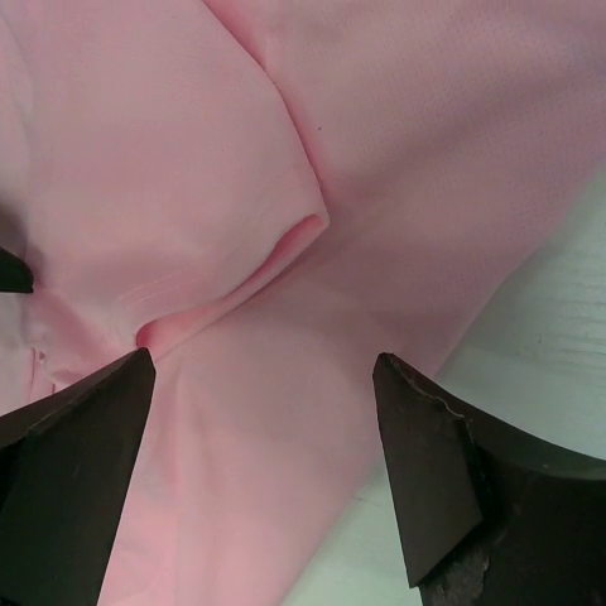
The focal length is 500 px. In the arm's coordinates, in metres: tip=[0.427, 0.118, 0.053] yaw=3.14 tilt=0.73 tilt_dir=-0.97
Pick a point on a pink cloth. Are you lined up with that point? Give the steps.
Pink cloth: at (166, 152)
Where the gripper would land, going straight down: (313, 328)
Offset right in the image ≈ -0.060 m
Offset up in the image ≈ 0.061 m
Image right, in the arm's axes = (cos(yaw), sin(yaw)) = (cos(3.14), sin(3.14)) = (-1.000, 0.002)
Image up, in the arm's axes = (-sin(yaw), cos(yaw)) = (-0.002, -1.000)
Move = offset right × image right + offset up × image up = -0.060 × (-1.000, 0.002) + 0.061 × (-0.002, -1.000) = (0.060, -0.061) m
New position = tip + move = (0.427, 0.118) + (0.060, -0.061) = (0.487, 0.057) m
Length of the move = √(0.060² + (-0.061)²) = 0.086 m
Lined up (within 0.02 m)? 0.086 ≥ 0.02, so no
